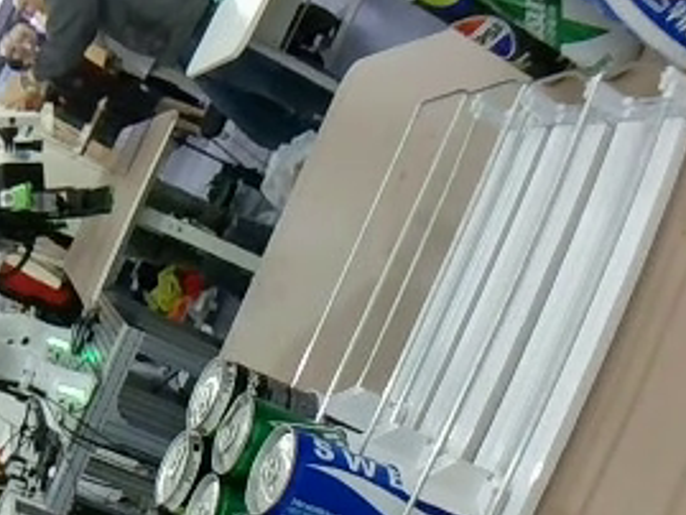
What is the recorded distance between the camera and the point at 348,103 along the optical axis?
1.112 m

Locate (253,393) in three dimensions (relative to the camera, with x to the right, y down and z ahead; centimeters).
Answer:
(-5.8, 9.0, 60.7)

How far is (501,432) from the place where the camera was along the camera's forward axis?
0.548 m

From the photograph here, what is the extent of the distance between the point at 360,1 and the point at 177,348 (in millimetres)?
2333

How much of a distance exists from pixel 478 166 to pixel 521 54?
0.109 meters

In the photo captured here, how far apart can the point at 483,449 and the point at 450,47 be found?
476 mm

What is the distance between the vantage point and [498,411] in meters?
0.561

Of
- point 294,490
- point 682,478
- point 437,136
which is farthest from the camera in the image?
point 437,136

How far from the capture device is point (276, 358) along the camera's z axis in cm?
95.8

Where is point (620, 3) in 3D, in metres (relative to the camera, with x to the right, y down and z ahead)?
(0.162, -0.148, 0.511)

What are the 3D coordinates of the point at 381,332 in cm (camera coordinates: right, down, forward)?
(3.2, 6.1, 76.8)

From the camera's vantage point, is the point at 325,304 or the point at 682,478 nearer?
the point at 682,478

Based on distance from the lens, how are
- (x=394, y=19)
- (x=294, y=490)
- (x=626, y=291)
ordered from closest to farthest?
(x=294, y=490)
(x=626, y=291)
(x=394, y=19)

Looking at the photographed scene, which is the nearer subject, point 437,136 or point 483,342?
point 483,342

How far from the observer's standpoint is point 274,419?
1.787 ft

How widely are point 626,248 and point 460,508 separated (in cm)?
17.6

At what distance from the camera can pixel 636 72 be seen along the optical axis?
60.0cm

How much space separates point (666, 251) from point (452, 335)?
0.634 ft

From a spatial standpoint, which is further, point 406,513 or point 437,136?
point 437,136

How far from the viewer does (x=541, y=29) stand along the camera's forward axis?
0.598 metres

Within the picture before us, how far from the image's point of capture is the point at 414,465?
586 millimetres

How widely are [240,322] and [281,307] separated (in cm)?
11.8

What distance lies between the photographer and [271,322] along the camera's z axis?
101.7 cm
